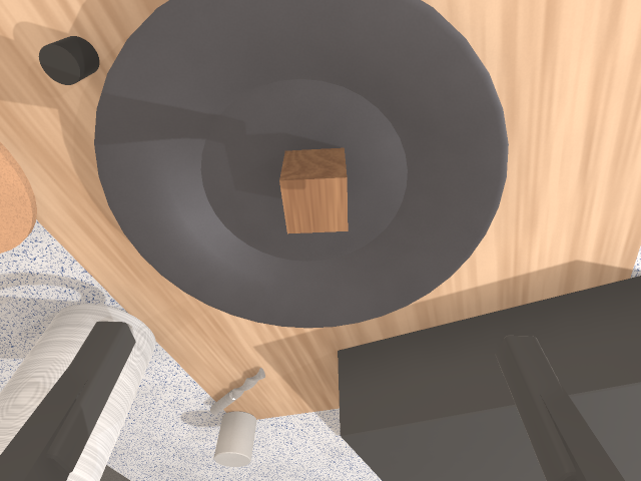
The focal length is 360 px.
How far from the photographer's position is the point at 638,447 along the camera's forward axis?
228 millimetres

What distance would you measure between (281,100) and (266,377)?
0.735ft

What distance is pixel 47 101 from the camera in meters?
0.157

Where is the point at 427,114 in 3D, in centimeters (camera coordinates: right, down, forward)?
(4.3, -5.1, 14.8)

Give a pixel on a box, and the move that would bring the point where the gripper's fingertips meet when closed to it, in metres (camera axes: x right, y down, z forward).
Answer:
[466, 401], offset (0.084, 0.064, 0.104)

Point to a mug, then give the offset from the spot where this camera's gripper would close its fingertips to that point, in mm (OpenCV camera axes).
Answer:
(52, 366), offset (-150, 43, 101)

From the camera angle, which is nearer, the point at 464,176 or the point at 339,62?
the point at 339,62

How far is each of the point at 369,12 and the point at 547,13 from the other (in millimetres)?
70

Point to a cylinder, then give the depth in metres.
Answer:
(235, 439), 0.313 metres

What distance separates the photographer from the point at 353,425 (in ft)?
0.737

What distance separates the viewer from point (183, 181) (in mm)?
172

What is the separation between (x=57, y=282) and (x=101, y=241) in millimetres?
54

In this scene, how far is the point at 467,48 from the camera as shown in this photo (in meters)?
0.122

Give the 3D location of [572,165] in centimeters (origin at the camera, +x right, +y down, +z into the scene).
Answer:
(12.0, -3.6, 17.3)

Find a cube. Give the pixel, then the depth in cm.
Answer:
(314, 190), 14.8 cm

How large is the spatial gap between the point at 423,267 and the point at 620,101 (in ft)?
0.361

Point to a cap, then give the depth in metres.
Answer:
(69, 60), 0.132 metres

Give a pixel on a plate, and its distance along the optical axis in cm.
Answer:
(276, 93), 15.0 cm

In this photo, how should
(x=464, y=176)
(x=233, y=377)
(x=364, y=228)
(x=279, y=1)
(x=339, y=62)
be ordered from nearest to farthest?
(x=279, y=1)
(x=339, y=62)
(x=464, y=176)
(x=364, y=228)
(x=233, y=377)

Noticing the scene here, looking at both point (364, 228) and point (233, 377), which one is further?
point (233, 377)

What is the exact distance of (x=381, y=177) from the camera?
17.4 centimetres

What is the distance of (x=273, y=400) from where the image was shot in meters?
0.319

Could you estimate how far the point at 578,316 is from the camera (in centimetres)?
21.6
